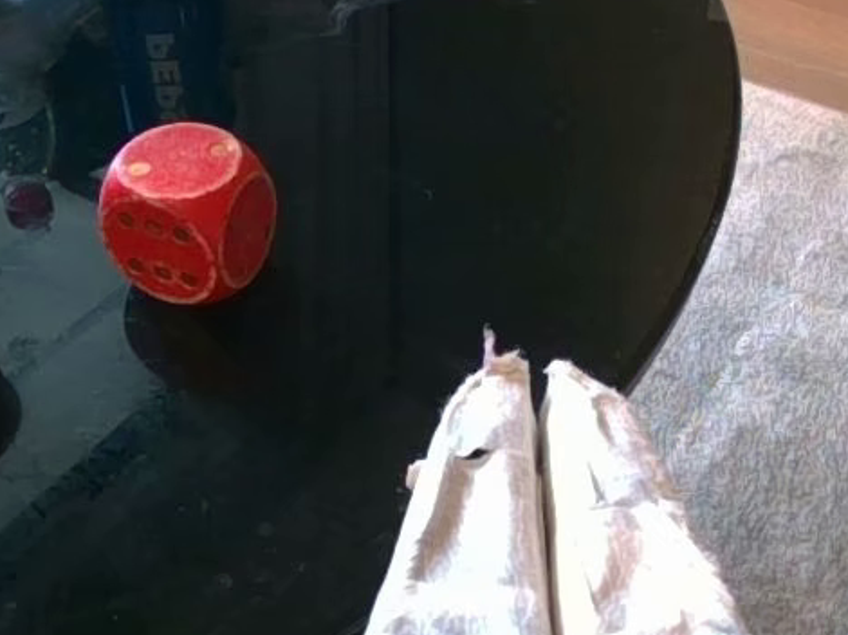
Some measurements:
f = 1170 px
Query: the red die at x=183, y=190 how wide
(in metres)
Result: roughly 0.065 m
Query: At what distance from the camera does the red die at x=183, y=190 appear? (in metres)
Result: Depth: 0.411 m.
